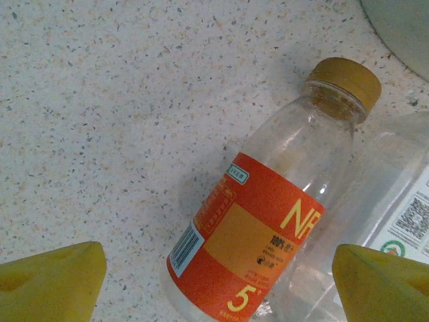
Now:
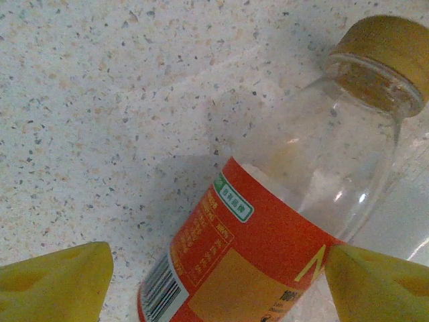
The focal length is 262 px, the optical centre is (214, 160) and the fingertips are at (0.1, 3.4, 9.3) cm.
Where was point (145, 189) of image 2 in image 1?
[169, 177]
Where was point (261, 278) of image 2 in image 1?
[256, 223]
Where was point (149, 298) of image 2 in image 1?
[175, 254]
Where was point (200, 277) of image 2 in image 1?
[212, 226]
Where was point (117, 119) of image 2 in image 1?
[150, 122]
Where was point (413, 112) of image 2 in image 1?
[361, 120]
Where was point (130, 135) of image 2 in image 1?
[159, 134]
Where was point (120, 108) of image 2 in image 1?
[153, 114]
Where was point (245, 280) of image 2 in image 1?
[244, 224]
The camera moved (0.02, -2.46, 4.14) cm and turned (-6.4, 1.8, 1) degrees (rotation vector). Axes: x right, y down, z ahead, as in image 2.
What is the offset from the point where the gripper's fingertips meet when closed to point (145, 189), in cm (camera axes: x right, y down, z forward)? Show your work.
In image 1: (169, 177)
Lens distortion: small
With the camera's turn undone = (169, 177) rotated by (6.4, -1.8, -1) degrees = (161, 149)
Parallax in y = 149 - 189 = -40 px
Pixels from centre = 149 - 160 = -11 px
Depth = (focal length · move down - pixels from centre · move ahead) / parallax = (262 · (-2.46) - (-11) · 4.14) / (-40) = (-644.52 - (-45.54)) / (-40) = -598.98 / (-40) = 15.0 cm
Right of the camera = (x - centre x) · depth / focal length = (145 - 214) · 15.0 / 262 = -4.0 cm
Down from the camera = (y - centre y) · depth / focal length = (189 - 160) · 15.0 / 262 = 1.7 cm
Offset = (right, down, depth) - fingertips = (-4.0, 1.7, 15.0) - (0.1, 3.4, 9.3) = (-4.1, -1.7, 5.7) cm
Is that point where the fingertips would close? no
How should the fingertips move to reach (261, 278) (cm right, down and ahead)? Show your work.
In image 1: (256, 223)
Lens distortion: small
With the camera's turn undone = (256, 223) rotated by (6.4, -1.8, -1) degrees = (248, 192)
Parallax in y = 192 - 278 = -86 px
Pixels from centre = 192 - 160 = 32 px
Depth = (focal length · move down - pixels from centre · move ahead) / parallax = (262 · (-2.46) - 32 · 4.14) / (-86) = (-644.52 - 132.48) / (-86) = -777 / (-86) = 9.0 cm
Right of the camera = (x - centre x) · depth / focal length = (261 - 214) · 9.0 / 262 = 1.6 cm
Down from the camera = (y - centre y) · depth / focal length = (278 - 160) · 9.0 / 262 = 4.1 cm
Offset = (right, down, depth) - fingertips = (1.6, 4.1, 9.0) - (0.1, 3.4, 9.3) = (1.5, 0.7, -0.3) cm
Is that point where the fingertips would close? yes
